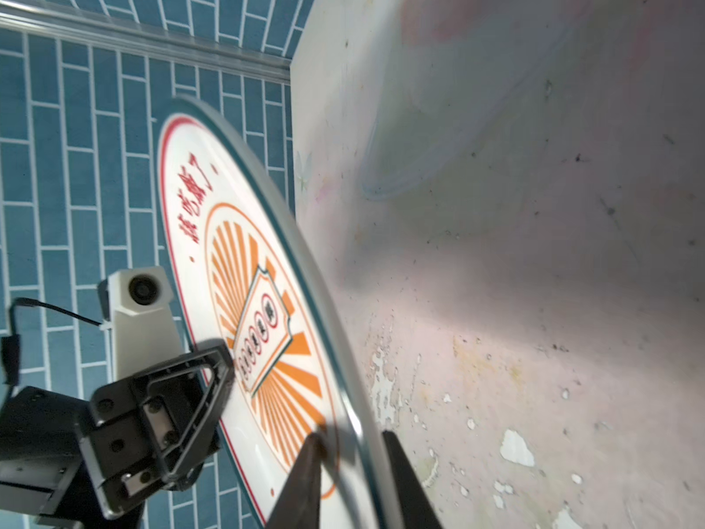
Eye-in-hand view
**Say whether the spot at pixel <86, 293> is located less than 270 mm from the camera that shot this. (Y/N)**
N.

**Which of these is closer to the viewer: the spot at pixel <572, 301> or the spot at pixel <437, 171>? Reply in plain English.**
The spot at pixel <572, 301>, by the look of it.

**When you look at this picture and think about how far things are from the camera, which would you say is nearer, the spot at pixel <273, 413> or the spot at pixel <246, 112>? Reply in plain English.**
It looks like the spot at pixel <273, 413> is nearer.

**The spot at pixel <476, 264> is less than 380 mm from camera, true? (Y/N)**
Y.

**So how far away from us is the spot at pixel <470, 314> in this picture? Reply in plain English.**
I'd say 193 mm.

